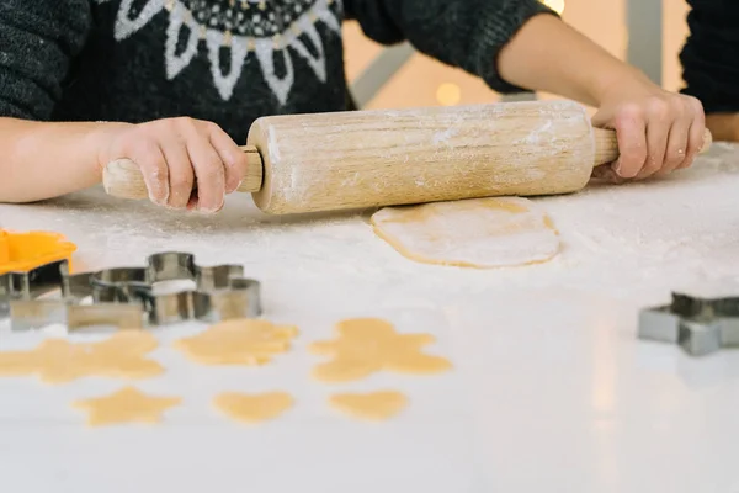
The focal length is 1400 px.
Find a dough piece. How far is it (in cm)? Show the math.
Location: (469, 232)
Opposite edges: (376, 229), (558, 237)
Size in the image = sqrt((558 - 376)^2 + (237 - 229)^2) = 182 px
Actual size: about 12.7 cm
Depth = focal length * actual size / size in the image = 1400 * 12.7 / 182 = 97.7 cm
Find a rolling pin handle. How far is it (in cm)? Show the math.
Location: (137, 186)
Opposite edges: (102, 181), (262, 170)
Size in the image = sqrt((262 - 102)^2 + (181 - 170)^2) = 160 px
Actual size: about 11.2 cm
Depth = focal length * actual size / size in the image = 1400 * 11.2 / 160 = 98.0 cm
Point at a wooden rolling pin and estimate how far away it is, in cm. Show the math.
Location: (409, 155)
Opposite edges: (104, 175), (710, 136)
Size in the image = sqrt((710 - 104)^2 + (175 - 136)^2) = 607 px
Actual size: about 45.0 cm
Depth = focal length * actual size / size in the image = 1400 * 45.0 / 607 = 103.8 cm
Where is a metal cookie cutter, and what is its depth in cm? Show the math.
Location: (181, 303)
Opposite edges: (90, 282), (259, 296)
Size in the image = sqrt((259 - 90)^2 + (296 - 282)^2) = 170 px
Actual size: about 10.0 cm
Depth = focal length * actual size / size in the image = 1400 * 10.0 / 170 = 82.4 cm
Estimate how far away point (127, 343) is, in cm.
78.0
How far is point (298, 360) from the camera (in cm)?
76.2
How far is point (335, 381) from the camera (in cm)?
73.4
